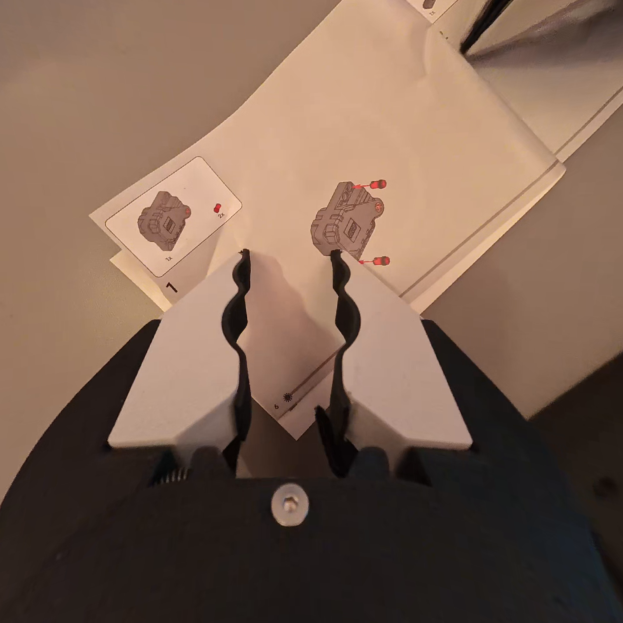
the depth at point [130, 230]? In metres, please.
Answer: approx. 0.146 metres
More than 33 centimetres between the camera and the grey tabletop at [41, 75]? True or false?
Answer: false
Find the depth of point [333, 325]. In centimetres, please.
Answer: approx. 15.4 centimetres
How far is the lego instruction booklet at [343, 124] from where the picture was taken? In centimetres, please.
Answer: approx. 15.1 centimetres
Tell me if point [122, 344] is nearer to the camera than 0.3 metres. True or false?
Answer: true
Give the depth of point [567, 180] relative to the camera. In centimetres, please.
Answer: approx. 15.8 centimetres
